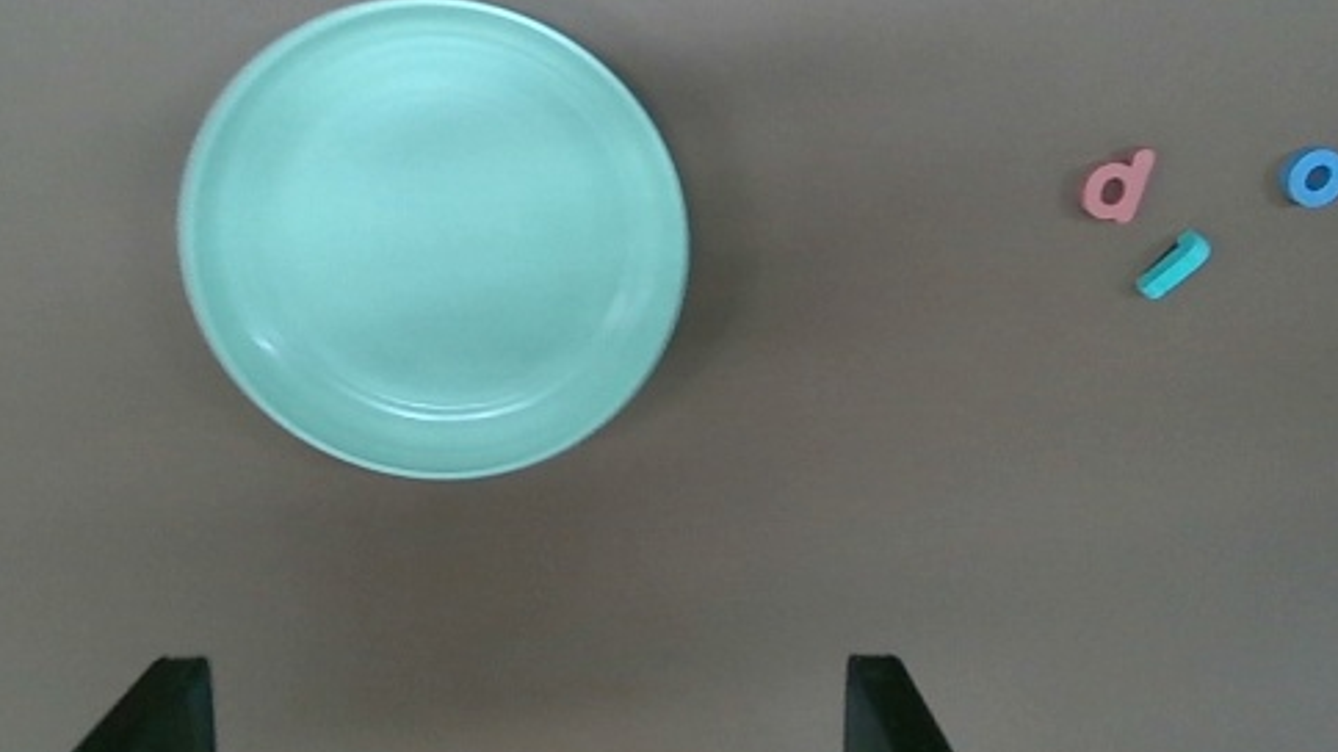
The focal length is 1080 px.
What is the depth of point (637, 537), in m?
0.492
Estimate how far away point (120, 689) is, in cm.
50.7
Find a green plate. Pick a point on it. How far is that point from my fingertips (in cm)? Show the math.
Where the fingertips would meet: at (532, 679), depth ≈ 16.4 cm
Green plate: at (435, 233), depth ≈ 44.1 cm
Ahead = object depth - fingertip depth = 44.1 - 16.4 = 27.7 cm
Right of the fingertips ≈ -5.7 cm
Down from the fingertips ≈ -7.9 cm
Distance = sqrt(ahead^2 + right^2 + down^2) = sqrt(27.7^2 + (-5.7)^2 + (-7.9)^2) = 29.4 cm
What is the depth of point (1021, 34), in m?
0.430
